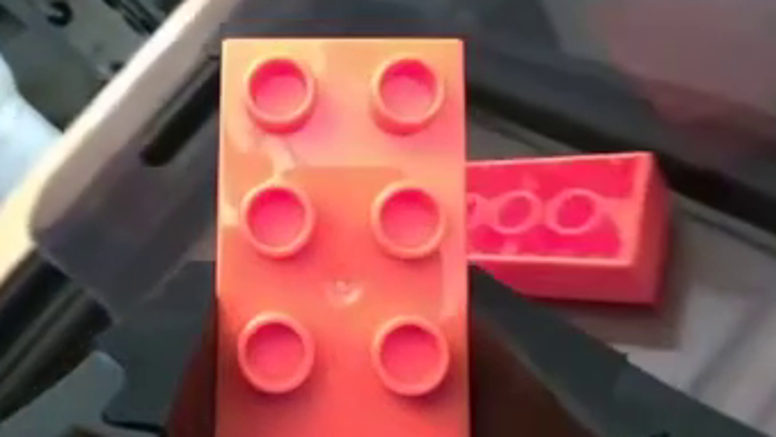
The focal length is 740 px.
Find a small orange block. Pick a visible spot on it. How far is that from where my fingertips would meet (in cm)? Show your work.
Where the fingertips would meet: at (351, 288), depth ~ 10.9 cm
Small orange block: at (566, 213), depth ~ 19.0 cm
Ahead = object depth - fingertip depth = 19.0 - 10.9 = 8.1 cm
Right of the fingertips ~ 6.3 cm
Down from the fingertips ~ -0.5 cm
Distance = sqrt(ahead**2 + right**2 + down**2) = sqrt(8.1**2 + 6.3**2 + (-0.5)**2) = 10.3 cm
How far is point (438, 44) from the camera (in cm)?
9.4
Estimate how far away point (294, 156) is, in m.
0.09
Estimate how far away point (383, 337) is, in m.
0.09
